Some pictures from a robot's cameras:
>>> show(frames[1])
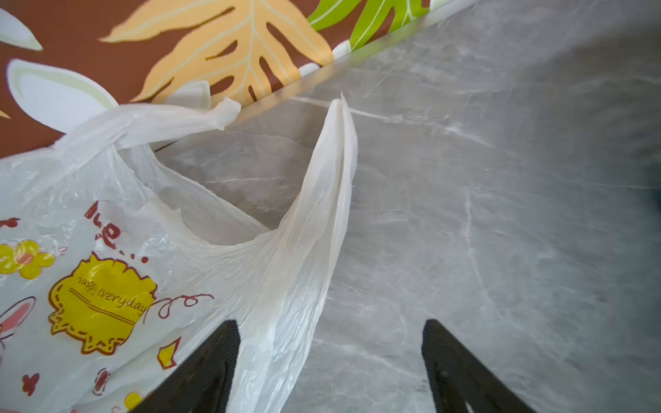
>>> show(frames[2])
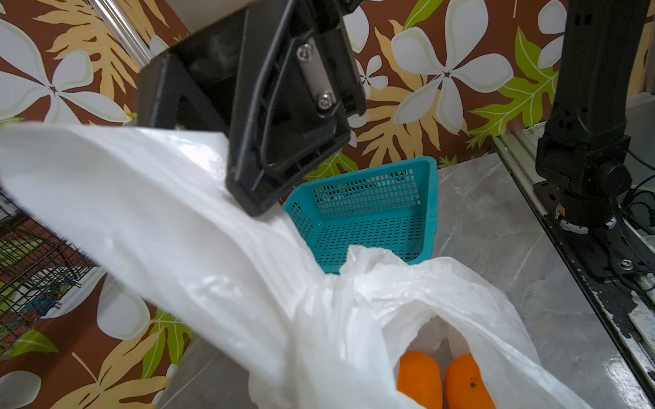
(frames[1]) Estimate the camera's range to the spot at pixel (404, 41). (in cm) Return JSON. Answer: {"answer_cm": 25.9}
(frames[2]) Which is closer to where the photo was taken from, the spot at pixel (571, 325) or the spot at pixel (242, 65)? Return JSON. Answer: {"answer": "spot at pixel (242, 65)"}
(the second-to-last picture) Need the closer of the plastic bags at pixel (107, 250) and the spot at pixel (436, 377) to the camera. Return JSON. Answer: {"answer": "spot at pixel (436, 377)"}
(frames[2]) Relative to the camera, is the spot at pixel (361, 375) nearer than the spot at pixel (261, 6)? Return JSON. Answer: {"answer": true}
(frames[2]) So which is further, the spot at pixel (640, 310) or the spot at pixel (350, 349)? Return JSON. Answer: {"answer": "spot at pixel (640, 310)"}
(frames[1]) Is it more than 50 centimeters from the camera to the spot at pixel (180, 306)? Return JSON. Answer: {"answer": false}
